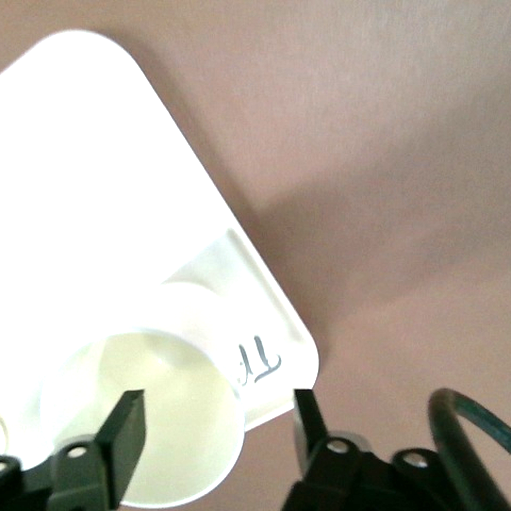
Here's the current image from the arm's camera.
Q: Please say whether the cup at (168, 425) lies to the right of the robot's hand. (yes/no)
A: No.
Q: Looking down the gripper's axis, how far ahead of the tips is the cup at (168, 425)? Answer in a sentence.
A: The fingertips would come level with the cup at (168, 425) after a forward move of 3 centimetres.
